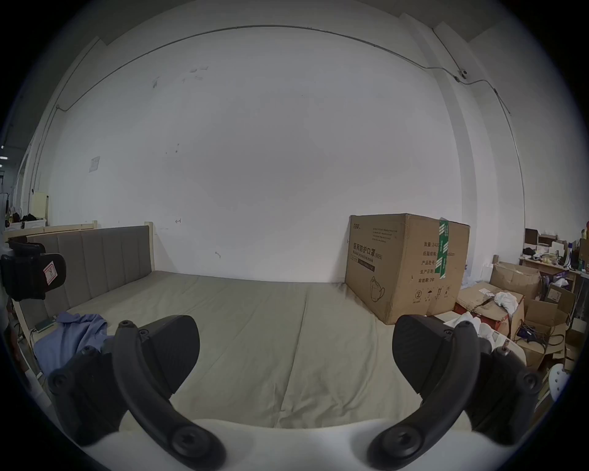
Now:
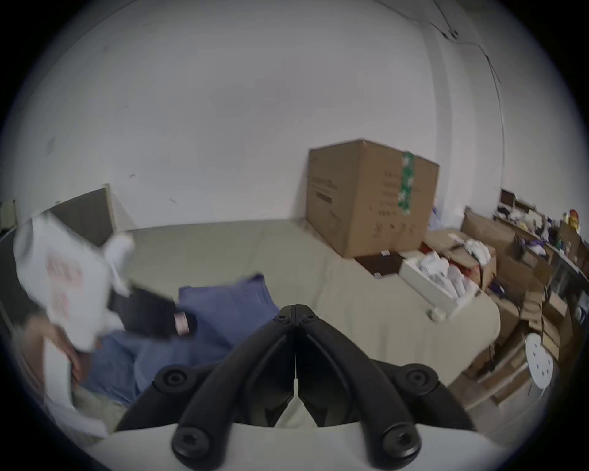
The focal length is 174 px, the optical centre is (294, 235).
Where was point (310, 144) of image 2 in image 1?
[351, 212]
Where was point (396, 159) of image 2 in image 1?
[434, 229]
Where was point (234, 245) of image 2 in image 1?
[281, 309]
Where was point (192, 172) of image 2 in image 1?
[239, 230]
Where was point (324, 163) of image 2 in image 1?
[367, 231]
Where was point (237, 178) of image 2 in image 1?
[282, 241]
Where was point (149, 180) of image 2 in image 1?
[194, 230]
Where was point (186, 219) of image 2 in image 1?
[228, 274]
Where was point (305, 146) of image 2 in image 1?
[345, 213]
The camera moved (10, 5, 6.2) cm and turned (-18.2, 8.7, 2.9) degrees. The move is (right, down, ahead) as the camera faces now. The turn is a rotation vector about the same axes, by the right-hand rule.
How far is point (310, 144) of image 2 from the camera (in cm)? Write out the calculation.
Same point in image 1: (351, 212)
Lens distortion: too large to triangulate
Estimated depth ≈ 105.1 cm
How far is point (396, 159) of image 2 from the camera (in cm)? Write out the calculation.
Same point in image 1: (434, 229)
Lens distortion: too large to triangulate
Estimated depth ≈ 58.6 cm
